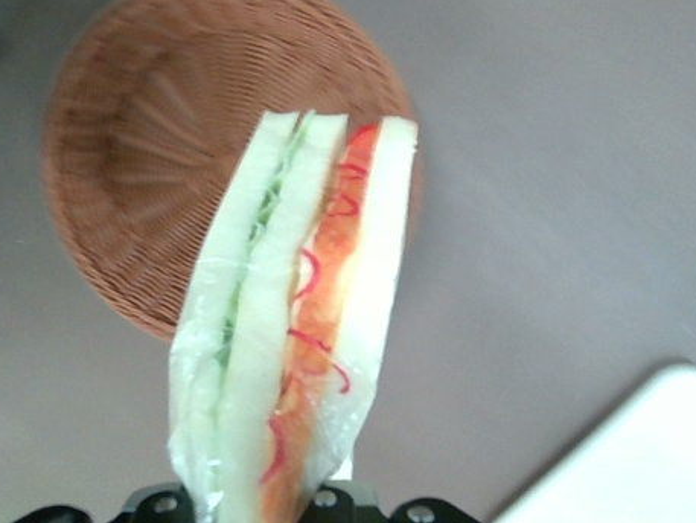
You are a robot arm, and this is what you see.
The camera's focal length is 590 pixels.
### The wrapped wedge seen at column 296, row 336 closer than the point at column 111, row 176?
Yes.

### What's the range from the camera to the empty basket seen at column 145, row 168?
49.3 cm.

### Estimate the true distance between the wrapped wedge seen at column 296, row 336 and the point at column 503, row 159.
39.4 cm.

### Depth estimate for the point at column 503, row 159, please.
48.7 cm.

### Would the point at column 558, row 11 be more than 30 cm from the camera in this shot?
Yes.

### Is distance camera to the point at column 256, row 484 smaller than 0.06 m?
No.

